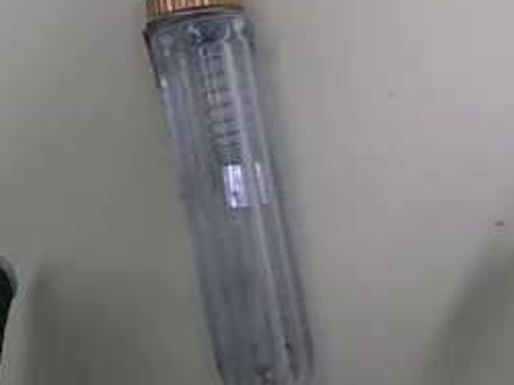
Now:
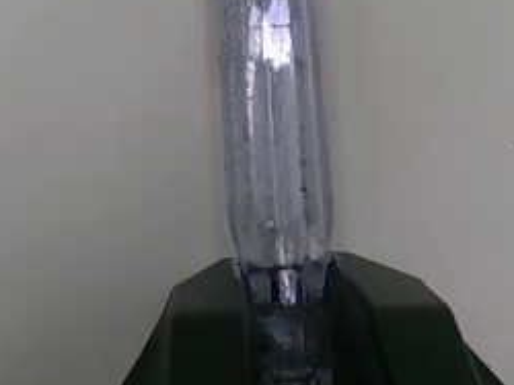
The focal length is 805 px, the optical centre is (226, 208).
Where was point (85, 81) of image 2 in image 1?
[71, 226]
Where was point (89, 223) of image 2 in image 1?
[101, 367]
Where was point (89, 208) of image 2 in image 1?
[98, 353]
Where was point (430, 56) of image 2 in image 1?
[412, 155]
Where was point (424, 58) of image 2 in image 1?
[406, 158]
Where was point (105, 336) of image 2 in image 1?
out of view
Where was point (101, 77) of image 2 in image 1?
[87, 220]
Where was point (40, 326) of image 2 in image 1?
out of view
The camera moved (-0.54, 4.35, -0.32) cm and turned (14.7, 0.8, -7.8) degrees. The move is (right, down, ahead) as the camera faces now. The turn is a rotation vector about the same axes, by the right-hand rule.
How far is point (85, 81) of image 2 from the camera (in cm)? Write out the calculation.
In image 1: (71, 226)
Lens distortion: small
With the camera's turn undone = (71, 226) rotated by (-14.7, -0.8, 7.8) degrees = (38, 415)
Disparity in y = 415 - 81 = 334 px
Pixels from centre = 415 - 208 = 207 px
Depth = (focal length · move down - pixels from centre · move ahead) / disparity = (805 · 4.35 - 207 · (-0.32)) / 334 = (3501.75 - (-66.24)) / 334 = 3567.99 / 334 = 10.7 cm
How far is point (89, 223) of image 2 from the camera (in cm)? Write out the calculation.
In image 1: (101, 367)
Lens distortion: small
With the camera's turn undone = (101, 367) rotated by (-14.7, -0.8, 7.8) degrees = (41, 577)
Disparity in y = 577 - 223 = 354 px
Pixels from centre = 577 - 208 = 369 px
Depth = (focal length · move down - pixels from centre · move ahead) / disparity = (805 · 4.35 - 369 · (-0.32)) / 354 = (3501.75 - (-118.08)) / 354 = 3619.83 / 354 = 10.2 cm
